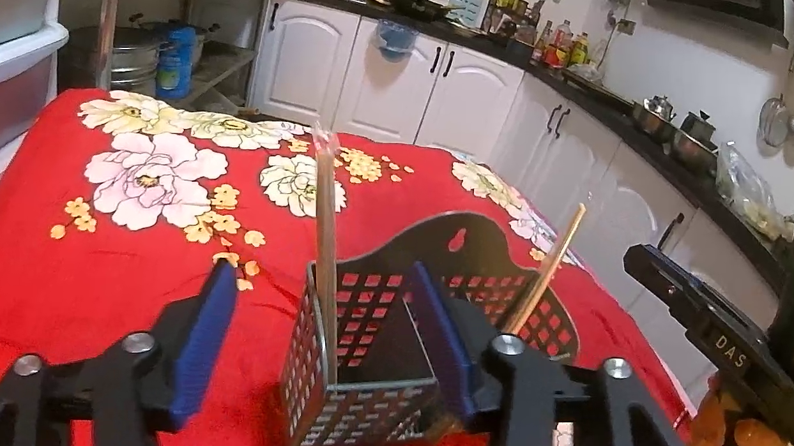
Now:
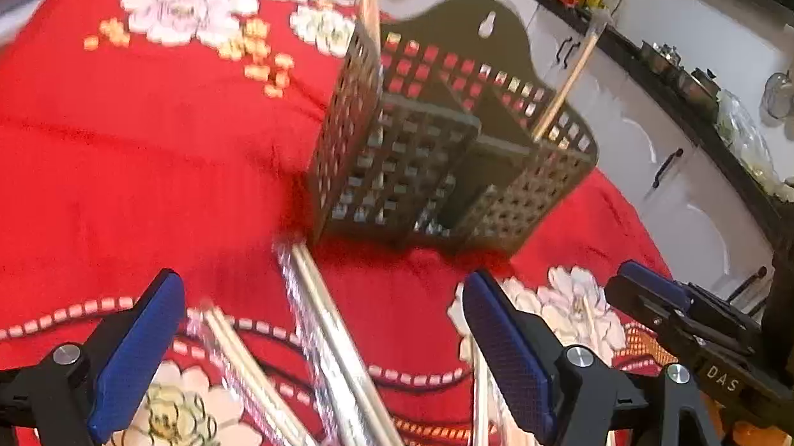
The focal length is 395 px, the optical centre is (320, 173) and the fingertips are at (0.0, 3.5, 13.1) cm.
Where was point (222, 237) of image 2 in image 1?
out of view
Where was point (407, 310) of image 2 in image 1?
out of view
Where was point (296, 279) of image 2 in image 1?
out of view
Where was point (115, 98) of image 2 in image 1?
[84, 310]
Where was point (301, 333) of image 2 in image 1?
out of view
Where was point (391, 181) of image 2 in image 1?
[354, 423]
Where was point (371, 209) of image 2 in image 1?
[339, 437]
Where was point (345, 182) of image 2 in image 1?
[307, 430]
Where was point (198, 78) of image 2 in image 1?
[165, 272]
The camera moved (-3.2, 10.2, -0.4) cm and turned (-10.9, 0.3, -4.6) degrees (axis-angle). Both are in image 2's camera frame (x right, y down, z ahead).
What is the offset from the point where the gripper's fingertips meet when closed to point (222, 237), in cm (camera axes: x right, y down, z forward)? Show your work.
Same point in image 1: out of view, so can't triangulate
Depth: about 22.0 cm
Right of the camera: about -5.6 cm
Down from the camera: about 3.7 cm
Offset = (right, down, depth) - fingertips = (-5.6, 3.7, 22.0) - (0.0, 3.5, 13.1) = (-5.6, 0.2, 8.9) cm
Between the fingers? no
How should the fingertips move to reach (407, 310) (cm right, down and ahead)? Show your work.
Same point in image 1: out of view, so can't triangulate
Depth: about 22.1 cm
Right of the camera: about 5.1 cm
Down from the camera: about 8.1 cm
Offset = (right, down, depth) - fingertips = (5.1, 8.1, 22.1) - (0.0, 3.5, 13.1) = (5.1, 4.6, 9.0) cm
Between the fingers? no
